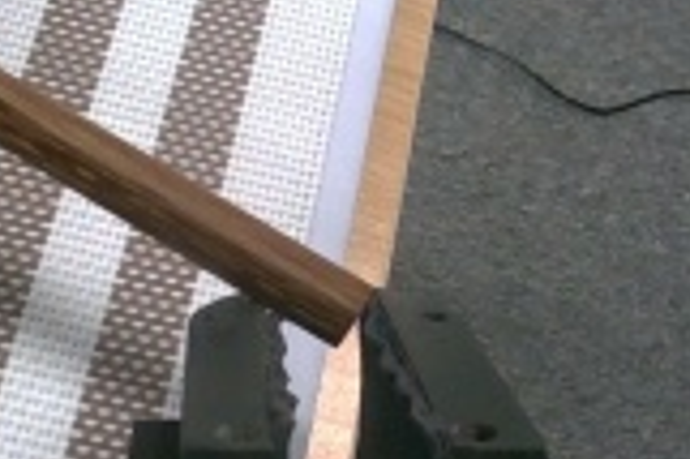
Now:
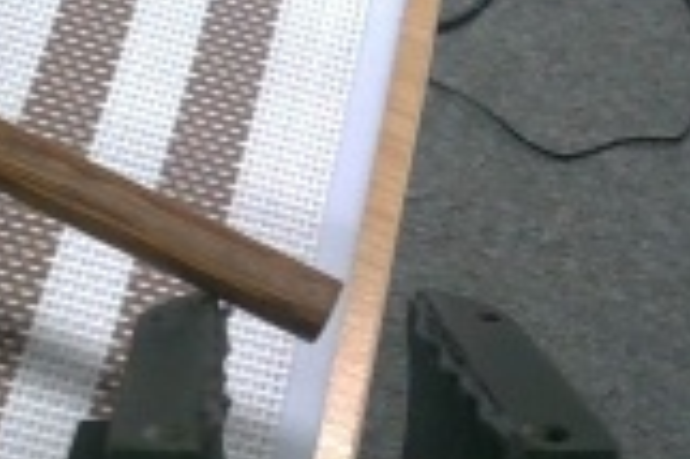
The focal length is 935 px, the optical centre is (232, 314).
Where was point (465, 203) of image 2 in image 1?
[502, 160]
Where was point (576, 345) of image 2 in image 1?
[618, 298]
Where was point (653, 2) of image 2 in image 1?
out of view
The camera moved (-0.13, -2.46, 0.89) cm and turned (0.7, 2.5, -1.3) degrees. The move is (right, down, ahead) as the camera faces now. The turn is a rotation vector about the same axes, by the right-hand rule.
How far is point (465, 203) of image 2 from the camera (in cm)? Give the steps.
In image 1: (502, 160)
Lens distortion: small
Without the rotation = (502, 160) rotated by (-0.7, -2.5, 1.3) degrees = (461, 179)
Shift in y = 179 − 203 = -24 px
Pixels from centre = 179 − 314 = -135 px
Depth = (focal length × move down − pixels from centre × move ahead) / shift = (935 × (-2.46) − (-135) × 0.89) / (-24) = (-2300.1 − (-120.15)) / (-24) = -2179.95 / (-24) = 90.8 cm
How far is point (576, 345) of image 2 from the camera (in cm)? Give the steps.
In image 1: (618, 298)
Lens distortion: small
Without the rotation = (618, 298) rotated by (-0.7, -2.5, 1.3) degrees = (571, 318)
Shift in y = 318 − 345 = -27 px
Pixels from centre = 318 − 314 = 4 px
Depth = (focal length × move down − pixels from centre × move ahead) / shift = (935 × (-2.46) − 4 × 0.89) / (-27) = (-2300.1 − 3.56) / (-27) = -2303.66 / (-27) = 85.3 cm
